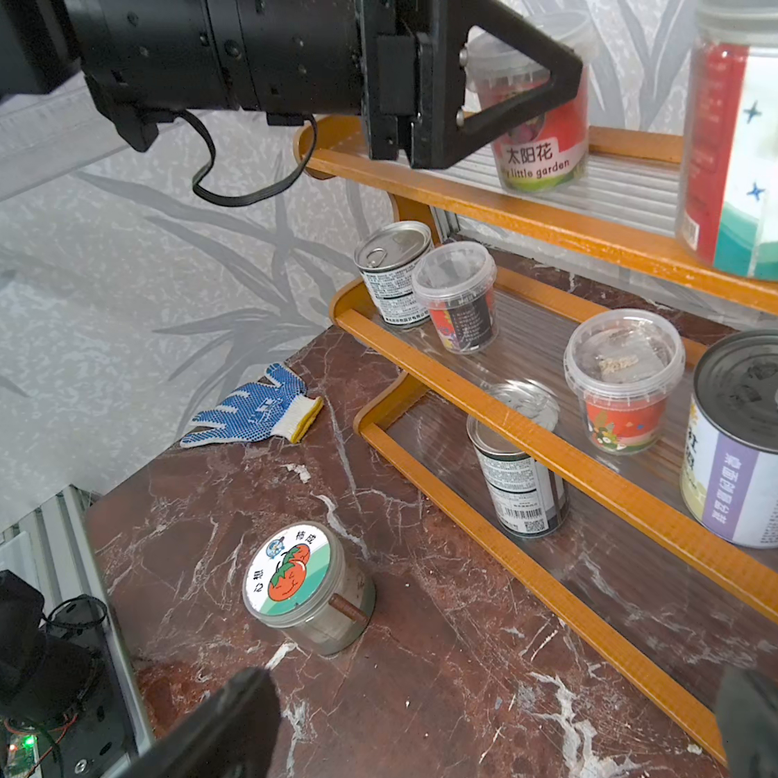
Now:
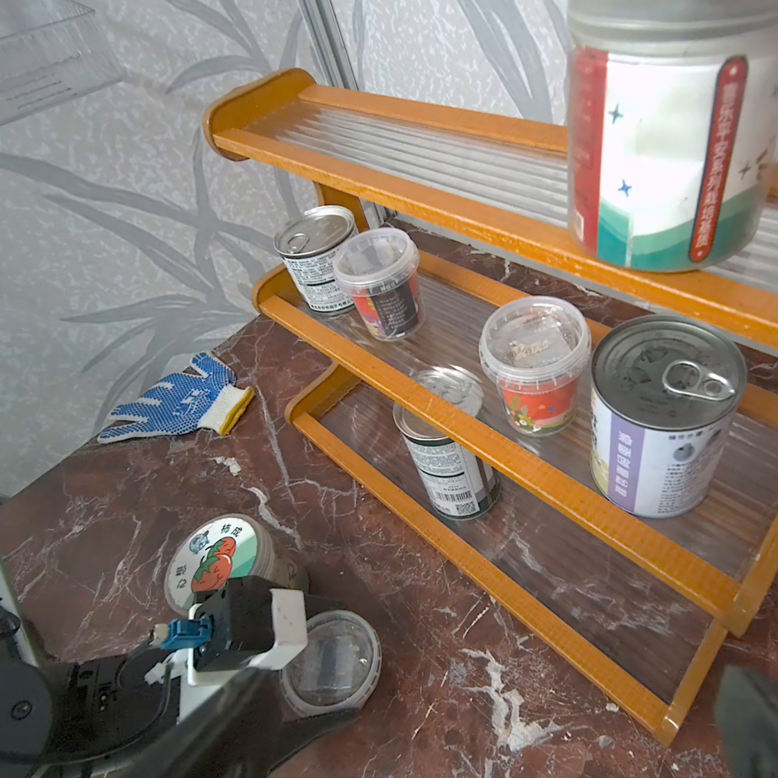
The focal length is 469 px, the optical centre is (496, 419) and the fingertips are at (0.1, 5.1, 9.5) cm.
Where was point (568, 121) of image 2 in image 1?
[687, 124]
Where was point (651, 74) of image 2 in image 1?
out of view
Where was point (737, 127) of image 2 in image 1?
out of view
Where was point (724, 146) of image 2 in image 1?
out of view
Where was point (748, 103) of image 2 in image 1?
out of view
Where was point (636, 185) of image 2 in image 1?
[769, 188]
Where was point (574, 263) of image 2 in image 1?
[685, 273]
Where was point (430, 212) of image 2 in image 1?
[523, 224]
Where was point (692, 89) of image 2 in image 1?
out of view
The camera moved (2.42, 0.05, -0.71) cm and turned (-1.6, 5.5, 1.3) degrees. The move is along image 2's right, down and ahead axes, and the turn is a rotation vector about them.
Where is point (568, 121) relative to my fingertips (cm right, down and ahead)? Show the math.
In image 1: (687, 124)
Lens distortion: small
Without the rotation = (687, 124) rotated by (1.6, -5.5, -1.3) degrees = (633, 112)
Parallax in x = 633 - 568 = 65 px
Pixels from centre = 633 - 496 = 137 px
Depth = (focal length · move right - pixels from centre · move ahead) / parallax = (469 · 2.42 - 137 · (-0.71)) / 65 = (1134.98 - (-97.27)) / 65 = 1232.25 / 65 = 19.0 cm
Right of the camera ≈ 2.9 cm
Down from the camera ≈ -11.3 cm
Offset = (right, down, depth) - fingertips = (2.9, -11.3, 19.0) - (0.1, 5.1, 9.5) = (2.8, -16.4, 9.5) cm
Would closing now pinch that exact spot? no
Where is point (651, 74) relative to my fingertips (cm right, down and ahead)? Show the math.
In image 1: out of view, so can't triangulate
Estimated depth ≈ 14.9 cm
Right of the camera ≈ 5.0 cm
Down from the camera ≈ -10.2 cm
Offset = (right, down, depth) - fingertips = (5.0, -10.2, 14.9) - (0.1, 5.1, 9.5) = (4.9, -15.3, 5.4) cm
Would closing now pinch that exact spot? no
